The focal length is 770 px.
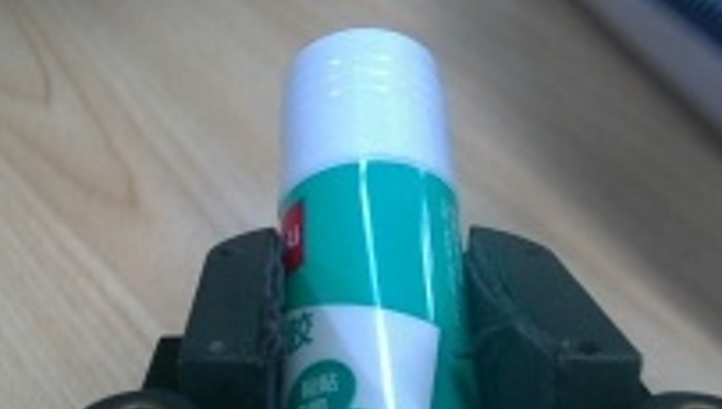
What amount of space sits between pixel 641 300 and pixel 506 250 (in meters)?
0.056

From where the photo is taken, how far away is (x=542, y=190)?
160mm

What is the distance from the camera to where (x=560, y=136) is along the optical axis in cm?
17.0

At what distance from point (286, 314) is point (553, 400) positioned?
0.113 feet

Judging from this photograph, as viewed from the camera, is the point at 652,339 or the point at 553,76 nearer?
the point at 652,339

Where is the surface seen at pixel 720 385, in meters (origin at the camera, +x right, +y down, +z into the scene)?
(0.061, 0.031, 0.134)

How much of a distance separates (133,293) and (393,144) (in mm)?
63

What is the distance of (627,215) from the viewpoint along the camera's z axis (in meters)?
0.157

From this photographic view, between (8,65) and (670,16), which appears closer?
(670,16)

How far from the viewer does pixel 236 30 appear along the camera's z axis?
7.51 inches

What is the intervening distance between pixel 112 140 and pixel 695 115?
127mm

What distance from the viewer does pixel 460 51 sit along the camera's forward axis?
186 mm

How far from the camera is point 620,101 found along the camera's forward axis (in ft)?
0.579

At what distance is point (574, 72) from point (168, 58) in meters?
0.095

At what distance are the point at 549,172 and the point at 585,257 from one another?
0.071 feet

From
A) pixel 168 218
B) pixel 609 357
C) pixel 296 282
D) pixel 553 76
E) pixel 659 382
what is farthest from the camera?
pixel 553 76

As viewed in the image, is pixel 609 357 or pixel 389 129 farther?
pixel 389 129

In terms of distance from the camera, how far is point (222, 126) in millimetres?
170

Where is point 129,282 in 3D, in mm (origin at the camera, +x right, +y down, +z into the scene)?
(-44, 15, 145)

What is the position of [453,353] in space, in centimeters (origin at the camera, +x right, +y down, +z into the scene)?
(1.1, 1.8, 9.1)

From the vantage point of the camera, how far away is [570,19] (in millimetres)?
194

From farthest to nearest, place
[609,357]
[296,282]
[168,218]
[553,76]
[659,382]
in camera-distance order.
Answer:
1. [553,76]
2. [168,218]
3. [659,382]
4. [296,282]
5. [609,357]

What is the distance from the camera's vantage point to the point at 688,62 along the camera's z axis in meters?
0.148
